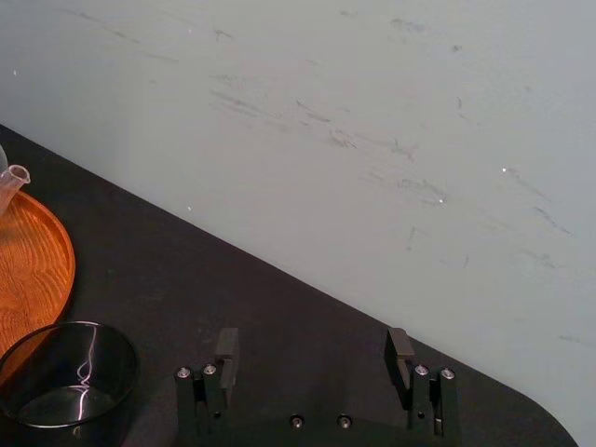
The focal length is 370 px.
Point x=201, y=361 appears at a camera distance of 0.295 metres.
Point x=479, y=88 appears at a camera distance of 0.335 metres.
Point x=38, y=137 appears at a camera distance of 0.510 metres.
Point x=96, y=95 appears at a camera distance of 0.460 metres.
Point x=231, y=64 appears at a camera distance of 0.398 metres.
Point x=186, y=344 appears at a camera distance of 0.304 metres.
